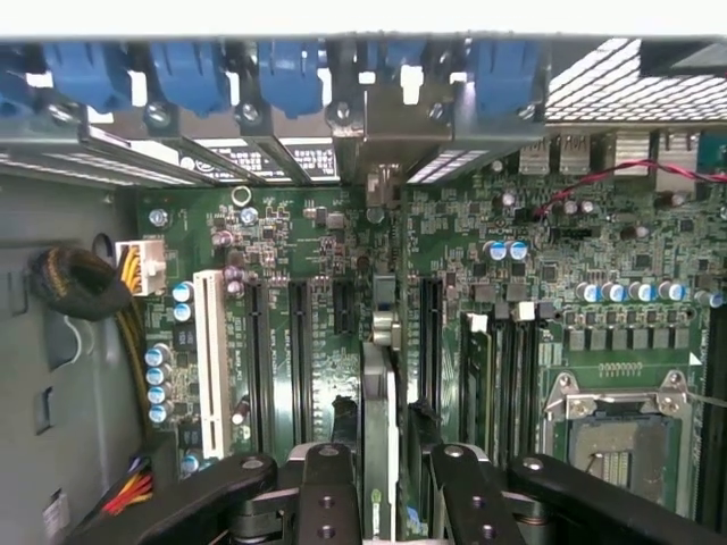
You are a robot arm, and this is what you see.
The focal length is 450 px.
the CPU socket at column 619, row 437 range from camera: 22 cm
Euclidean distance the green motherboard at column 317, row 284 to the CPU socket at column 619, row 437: 17 cm
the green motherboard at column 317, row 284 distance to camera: 21 cm
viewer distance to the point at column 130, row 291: 18 cm
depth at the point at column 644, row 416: 22 cm
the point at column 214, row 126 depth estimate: 10 cm
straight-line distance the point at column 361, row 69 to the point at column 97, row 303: 12 cm
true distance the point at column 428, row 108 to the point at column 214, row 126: 5 cm
